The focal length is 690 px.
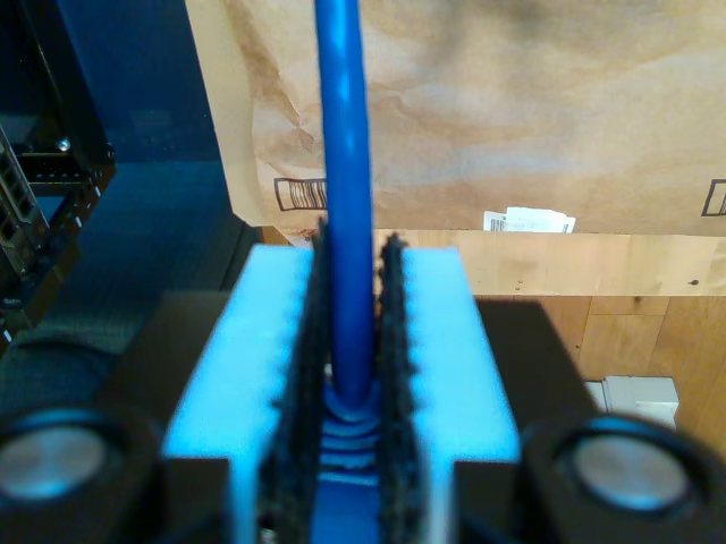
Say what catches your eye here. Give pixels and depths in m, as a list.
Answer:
- paper mailer [511, 102]: 0.546 m

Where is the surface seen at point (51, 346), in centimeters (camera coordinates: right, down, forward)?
(-56.0, 13.4, 121.9)

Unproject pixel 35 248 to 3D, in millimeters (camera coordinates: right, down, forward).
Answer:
(-261, -16, 543)

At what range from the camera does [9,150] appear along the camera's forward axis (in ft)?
1.677

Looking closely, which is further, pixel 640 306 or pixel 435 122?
pixel 640 306

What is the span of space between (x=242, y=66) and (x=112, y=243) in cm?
89.4

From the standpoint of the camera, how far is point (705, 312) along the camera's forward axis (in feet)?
6.624

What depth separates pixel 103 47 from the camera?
59.8 cm

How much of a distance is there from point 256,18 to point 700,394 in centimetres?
211.8

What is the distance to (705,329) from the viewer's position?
2.058 metres

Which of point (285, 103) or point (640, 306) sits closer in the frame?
point (285, 103)

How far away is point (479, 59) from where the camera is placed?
528 millimetres

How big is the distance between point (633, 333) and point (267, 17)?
1840mm

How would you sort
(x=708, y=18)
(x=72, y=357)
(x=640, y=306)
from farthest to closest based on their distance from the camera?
(x=640, y=306) → (x=72, y=357) → (x=708, y=18)

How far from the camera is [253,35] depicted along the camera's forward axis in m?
0.538

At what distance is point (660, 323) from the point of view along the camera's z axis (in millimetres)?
2064

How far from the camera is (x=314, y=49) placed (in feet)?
1.756

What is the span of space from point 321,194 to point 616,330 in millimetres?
1704
